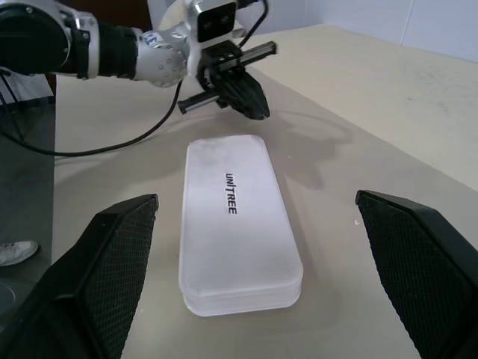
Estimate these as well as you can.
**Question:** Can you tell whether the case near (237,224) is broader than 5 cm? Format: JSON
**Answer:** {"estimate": true}

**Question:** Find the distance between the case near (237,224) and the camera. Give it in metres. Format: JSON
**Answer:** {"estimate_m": 0.230}

